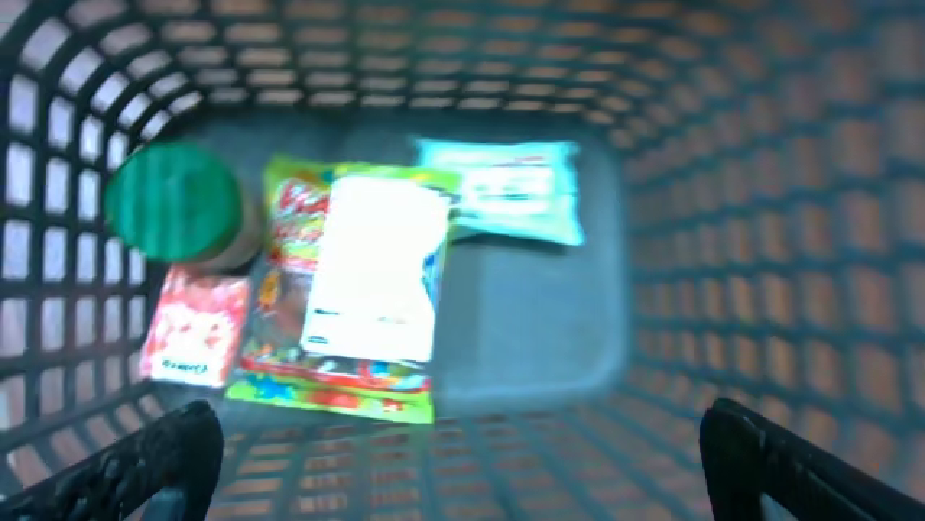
**In a NumPy image array indexed as img[row, col] with row 0 at the top, is the row index of the red packet at (x=197, y=324) smaller than that of the green-lidded jar?**
no

**Which of the green-lidded jar or the red packet at (x=197, y=324) survives longer if the picture is cropped upward from its bottom?**
the green-lidded jar

**If only the left half of the picture were kept, would the green-lidded jar be cropped out?**
no

